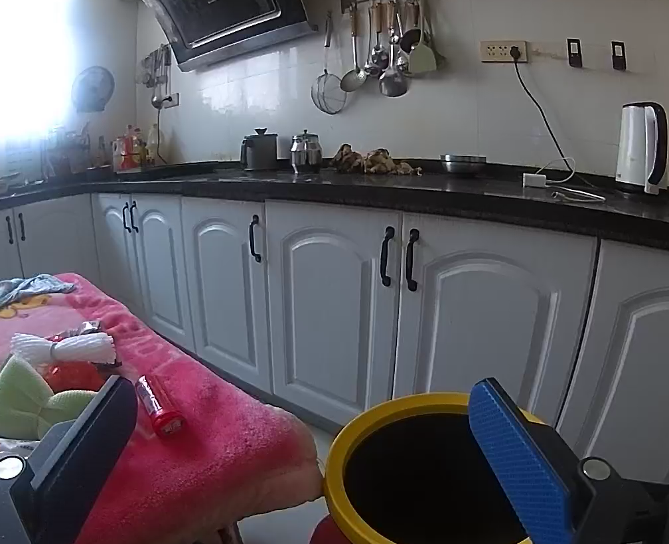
**Question:** Say the depth of point (64, 440).
Options: 2.8 in | 6.0 in | 0.6 in | 1.3 in
**Answer:** 2.8 in

**Question:** quick q: point (508, 350) under 40 in from the cam?
Options: No | Yes
**Answer:** Yes

**Question:** How far off is point (64, 440) from point (290, 537)?
Options: 69.1 in | 24.2 in | 48.7 in | 34.3 in
**Answer:** 34.3 in

**Question:** Is point (158, 406) less than 18 in from the camera?
Options: No | Yes
**Answer:** Yes

**Question:** Find the distance between point (340, 388) and the camera.
Options: 86.5 in | 9.2 in | 41.0 in | 19.4 in
**Answer:** 41.0 in

